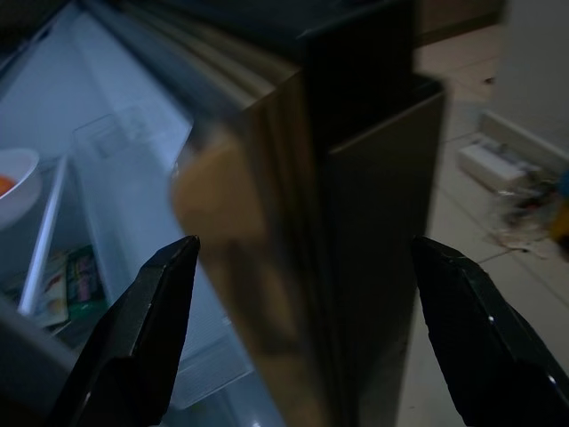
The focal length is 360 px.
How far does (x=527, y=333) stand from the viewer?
0.069 meters

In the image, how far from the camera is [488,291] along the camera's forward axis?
0.254 feet

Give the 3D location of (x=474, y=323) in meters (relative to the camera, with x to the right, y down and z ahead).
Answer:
(0.039, 0.023, 0.074)

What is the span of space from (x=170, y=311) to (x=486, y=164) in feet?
3.997

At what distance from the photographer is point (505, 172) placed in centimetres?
107.2

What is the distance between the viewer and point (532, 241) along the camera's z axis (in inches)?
39.78

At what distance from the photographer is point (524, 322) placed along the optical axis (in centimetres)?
7.2

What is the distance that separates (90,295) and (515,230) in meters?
1.072

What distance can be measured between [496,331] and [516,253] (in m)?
1.111

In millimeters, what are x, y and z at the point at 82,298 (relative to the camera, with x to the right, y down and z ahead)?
(-331, 139, 585)

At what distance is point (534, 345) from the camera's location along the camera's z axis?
6.6 centimetres

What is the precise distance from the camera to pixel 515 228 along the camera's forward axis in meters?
1.033

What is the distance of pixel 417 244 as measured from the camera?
0.329 ft

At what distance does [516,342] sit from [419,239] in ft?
0.124

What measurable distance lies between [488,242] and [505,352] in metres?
1.102

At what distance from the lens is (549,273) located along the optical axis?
3.155 ft

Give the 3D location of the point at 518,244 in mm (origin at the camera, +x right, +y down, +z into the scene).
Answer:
(653, 88, 1012)
